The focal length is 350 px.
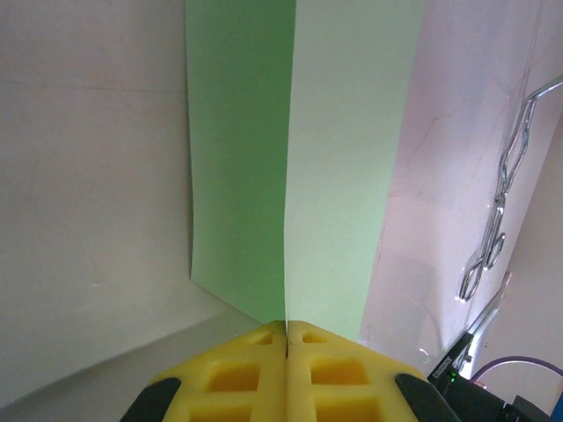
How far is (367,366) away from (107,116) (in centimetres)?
7.1

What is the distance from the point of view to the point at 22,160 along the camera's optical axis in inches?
2.39

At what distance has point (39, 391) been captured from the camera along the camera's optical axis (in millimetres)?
76

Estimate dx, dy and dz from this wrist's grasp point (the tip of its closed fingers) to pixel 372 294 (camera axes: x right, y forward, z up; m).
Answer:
(0.049, 0.098, -0.012)

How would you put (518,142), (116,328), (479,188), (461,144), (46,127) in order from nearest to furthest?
(46,127), (116,328), (461,144), (479,188), (518,142)

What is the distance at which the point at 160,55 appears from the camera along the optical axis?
0.072 metres

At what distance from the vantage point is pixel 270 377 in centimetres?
6.4

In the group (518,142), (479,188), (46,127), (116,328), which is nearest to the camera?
(46,127)

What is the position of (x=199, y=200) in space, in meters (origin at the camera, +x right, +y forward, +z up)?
(-0.020, 0.085, 0.003)

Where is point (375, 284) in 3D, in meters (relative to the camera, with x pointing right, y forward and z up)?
(0.051, 0.189, -0.040)

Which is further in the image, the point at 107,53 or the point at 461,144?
the point at 461,144

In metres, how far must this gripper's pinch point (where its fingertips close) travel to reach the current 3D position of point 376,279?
0.108

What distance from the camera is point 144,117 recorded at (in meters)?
0.074

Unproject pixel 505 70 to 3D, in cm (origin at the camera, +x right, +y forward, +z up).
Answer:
(15.5, 23.8, 9.7)

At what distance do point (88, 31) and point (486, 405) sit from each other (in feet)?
1.461

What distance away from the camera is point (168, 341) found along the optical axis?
0.097 meters

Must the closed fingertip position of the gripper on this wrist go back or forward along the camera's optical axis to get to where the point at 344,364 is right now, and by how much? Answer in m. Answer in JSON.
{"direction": "back", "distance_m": 0.022}

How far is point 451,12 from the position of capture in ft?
0.513

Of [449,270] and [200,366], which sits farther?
[449,270]

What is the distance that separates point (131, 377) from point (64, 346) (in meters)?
0.023

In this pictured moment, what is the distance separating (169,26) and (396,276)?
7.19 inches

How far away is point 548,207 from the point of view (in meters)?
0.537

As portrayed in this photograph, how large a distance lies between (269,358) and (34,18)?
7.4 cm

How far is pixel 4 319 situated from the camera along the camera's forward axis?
0.218ft

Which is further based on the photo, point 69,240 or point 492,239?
point 492,239

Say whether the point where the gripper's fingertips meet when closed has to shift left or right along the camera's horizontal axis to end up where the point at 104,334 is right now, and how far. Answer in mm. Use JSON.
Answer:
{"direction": "left", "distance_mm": 44}

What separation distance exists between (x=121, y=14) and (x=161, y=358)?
0.086 meters
